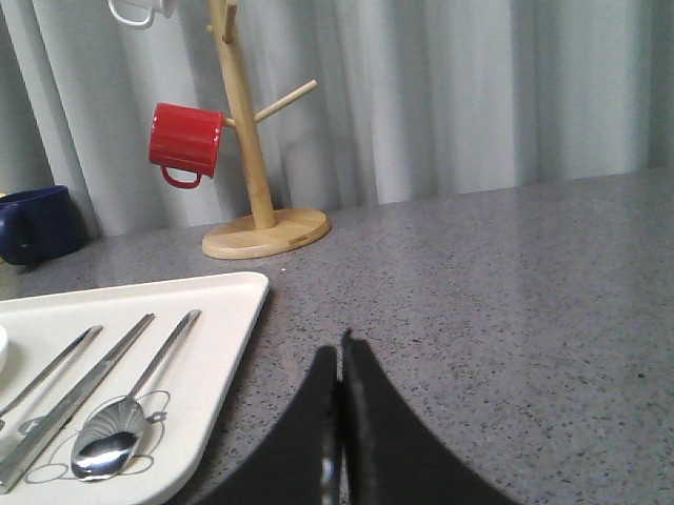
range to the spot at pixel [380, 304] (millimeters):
397
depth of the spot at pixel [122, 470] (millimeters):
263
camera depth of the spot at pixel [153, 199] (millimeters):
718
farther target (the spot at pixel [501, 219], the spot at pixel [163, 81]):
spot at pixel [163, 81]
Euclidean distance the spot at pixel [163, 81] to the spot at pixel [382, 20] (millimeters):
277
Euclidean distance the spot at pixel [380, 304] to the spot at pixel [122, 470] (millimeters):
206
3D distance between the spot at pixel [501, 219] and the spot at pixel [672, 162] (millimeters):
269
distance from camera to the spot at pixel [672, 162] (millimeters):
643
